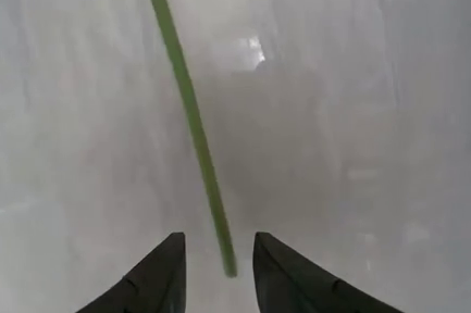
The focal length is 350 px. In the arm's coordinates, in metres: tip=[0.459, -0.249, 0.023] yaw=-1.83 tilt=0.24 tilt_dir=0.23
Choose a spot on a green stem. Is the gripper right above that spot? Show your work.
Green stem: pixel (191, 112)
Spot straight below the gripper: (222, 232)
Offset right in the image: about -0.011 m
Offset up in the image: about 0.043 m
Image right, in the arm's axes = (cos(yaw), sin(yaw)) = (cos(-1.83), sin(-1.83)) = (-0.256, -0.967)
Image up, in the arm's axes = (-sin(yaw), cos(yaw)) = (0.967, -0.256)
Move = offset right * image right + offset up * image up = -0.011 * (-0.256, -0.967) + 0.043 * (0.967, -0.256) = (0.044, 0.000) m
Goal = tip + move = (0.459, -0.249) + (0.044, 0.000) = (0.503, -0.249) m
Distance to move = sqrt(0.044^2 + 0.000^2) = 0.044 m
Lined up (within 0.02 m)? 0.044 >= 0.02, so no
